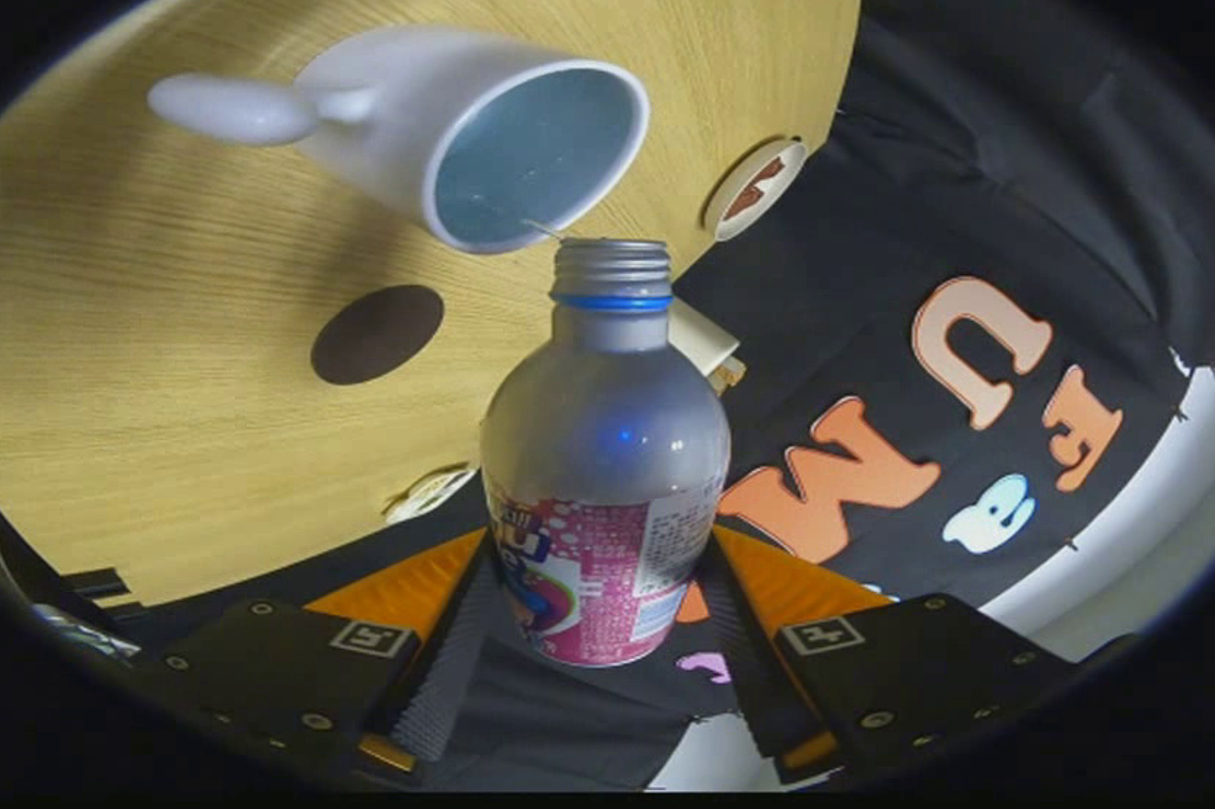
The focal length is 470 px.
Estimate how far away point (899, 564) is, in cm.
65.8
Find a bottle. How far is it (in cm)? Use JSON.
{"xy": [606, 464], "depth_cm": 10.0}
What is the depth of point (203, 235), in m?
0.141
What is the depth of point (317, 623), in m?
0.068
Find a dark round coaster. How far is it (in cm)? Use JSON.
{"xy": [378, 333], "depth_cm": 28.8}
